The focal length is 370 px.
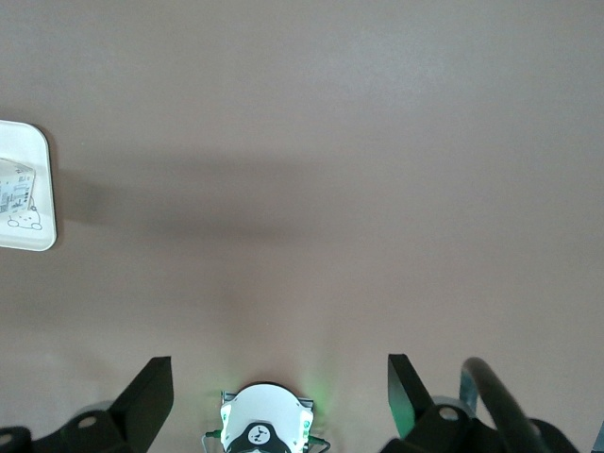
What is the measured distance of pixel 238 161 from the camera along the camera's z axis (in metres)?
0.588

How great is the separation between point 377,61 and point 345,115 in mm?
88

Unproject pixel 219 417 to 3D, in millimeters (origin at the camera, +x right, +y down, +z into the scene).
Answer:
(-178, 398, 761)

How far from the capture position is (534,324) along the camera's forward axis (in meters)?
0.658

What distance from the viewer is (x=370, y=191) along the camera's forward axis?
0.594 m

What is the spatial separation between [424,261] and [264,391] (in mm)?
395

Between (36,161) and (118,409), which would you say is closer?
(118,409)

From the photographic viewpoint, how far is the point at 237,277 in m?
0.655

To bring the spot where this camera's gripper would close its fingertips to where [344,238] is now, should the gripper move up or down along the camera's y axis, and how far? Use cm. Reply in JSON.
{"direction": "up", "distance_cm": 4.2}

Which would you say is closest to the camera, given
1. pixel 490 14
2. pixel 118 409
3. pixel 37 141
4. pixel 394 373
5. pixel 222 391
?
pixel 118 409

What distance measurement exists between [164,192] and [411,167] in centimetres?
40.6

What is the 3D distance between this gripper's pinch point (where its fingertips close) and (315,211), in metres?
0.455

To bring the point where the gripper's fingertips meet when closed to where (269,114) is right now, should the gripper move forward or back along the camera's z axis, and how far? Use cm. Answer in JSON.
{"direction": "forward", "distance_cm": 39.9}

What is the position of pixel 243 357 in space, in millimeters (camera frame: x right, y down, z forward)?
(-118, 252, 709)

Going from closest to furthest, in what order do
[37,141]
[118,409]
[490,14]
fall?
[118,409] < [490,14] < [37,141]

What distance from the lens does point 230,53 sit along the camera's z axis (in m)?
0.538

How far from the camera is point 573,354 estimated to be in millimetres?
674

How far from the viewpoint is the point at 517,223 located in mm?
599

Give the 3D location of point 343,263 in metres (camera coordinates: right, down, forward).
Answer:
(0.067, 0.062, 0.636)

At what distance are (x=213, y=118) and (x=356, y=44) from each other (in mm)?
240

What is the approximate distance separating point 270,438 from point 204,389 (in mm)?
188

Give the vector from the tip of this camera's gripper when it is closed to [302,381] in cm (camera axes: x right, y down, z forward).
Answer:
(0.7, 24.5, 55.7)

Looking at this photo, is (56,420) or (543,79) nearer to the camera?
(543,79)

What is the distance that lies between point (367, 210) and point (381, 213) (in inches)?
0.95

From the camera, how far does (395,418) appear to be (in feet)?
0.445

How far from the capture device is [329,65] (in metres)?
0.537

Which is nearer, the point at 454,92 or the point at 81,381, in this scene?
the point at 454,92
